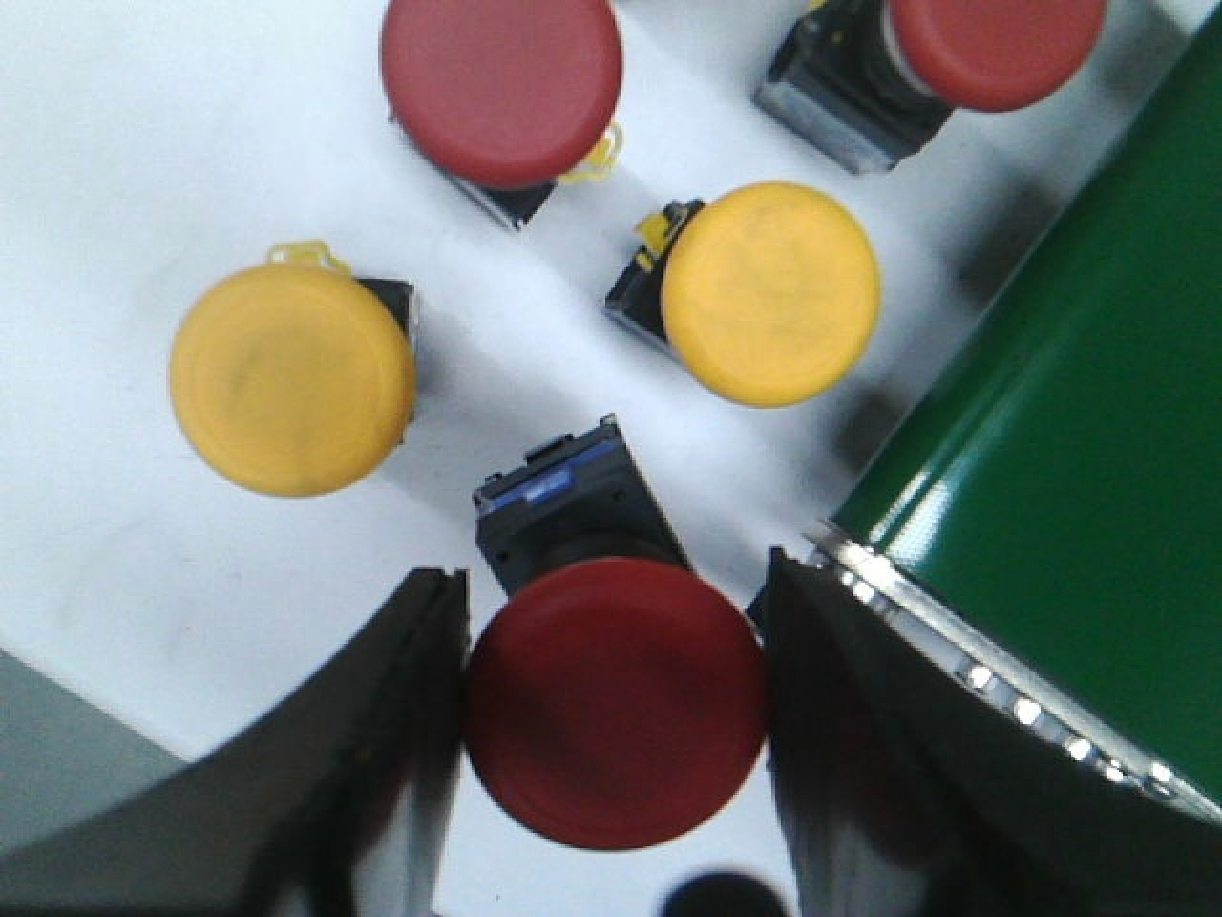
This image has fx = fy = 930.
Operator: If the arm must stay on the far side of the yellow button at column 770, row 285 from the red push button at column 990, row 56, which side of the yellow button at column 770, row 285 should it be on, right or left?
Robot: left
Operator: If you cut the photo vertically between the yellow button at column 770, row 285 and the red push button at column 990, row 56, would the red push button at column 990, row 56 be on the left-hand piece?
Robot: no
